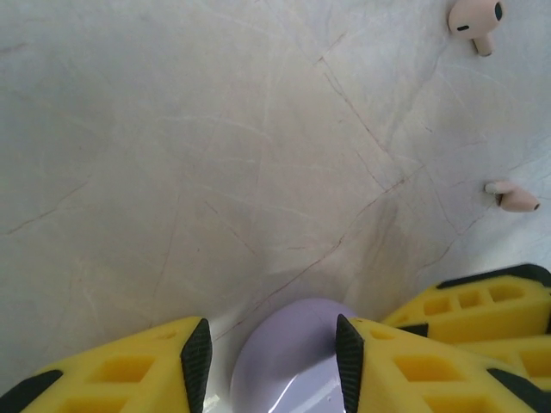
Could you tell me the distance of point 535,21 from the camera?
0.16m

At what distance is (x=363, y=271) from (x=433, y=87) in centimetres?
7.4

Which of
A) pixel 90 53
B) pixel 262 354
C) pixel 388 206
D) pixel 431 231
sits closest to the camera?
pixel 90 53

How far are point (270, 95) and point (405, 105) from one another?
0.187 feet

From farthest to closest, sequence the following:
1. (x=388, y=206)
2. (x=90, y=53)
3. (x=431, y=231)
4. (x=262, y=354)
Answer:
(x=431, y=231) → (x=388, y=206) → (x=262, y=354) → (x=90, y=53)

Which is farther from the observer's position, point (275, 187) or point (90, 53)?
point (275, 187)

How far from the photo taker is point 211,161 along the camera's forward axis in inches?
3.32

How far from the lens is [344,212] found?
0.12 meters

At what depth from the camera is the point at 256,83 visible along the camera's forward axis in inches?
3.40

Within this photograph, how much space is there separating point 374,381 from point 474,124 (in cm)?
13.1

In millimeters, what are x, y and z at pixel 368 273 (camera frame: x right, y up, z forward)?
(38, -25, 129)

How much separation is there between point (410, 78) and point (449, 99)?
0.090 feet

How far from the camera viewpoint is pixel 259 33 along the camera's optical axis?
84 millimetres

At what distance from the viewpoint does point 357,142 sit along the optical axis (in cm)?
11.1

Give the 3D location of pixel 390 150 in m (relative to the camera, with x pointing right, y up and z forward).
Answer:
(0.043, 0.021, 0.121)

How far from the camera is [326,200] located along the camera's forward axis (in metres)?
0.11

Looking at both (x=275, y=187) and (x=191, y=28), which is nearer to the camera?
(x=191, y=28)

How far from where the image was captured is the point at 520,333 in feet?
0.38

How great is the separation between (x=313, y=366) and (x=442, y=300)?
68 millimetres

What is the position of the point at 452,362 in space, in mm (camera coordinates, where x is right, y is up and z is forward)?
(34, -29, 63)

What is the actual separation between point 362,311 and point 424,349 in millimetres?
65

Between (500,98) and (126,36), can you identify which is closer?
(126,36)

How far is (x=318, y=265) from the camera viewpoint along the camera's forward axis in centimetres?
11.3
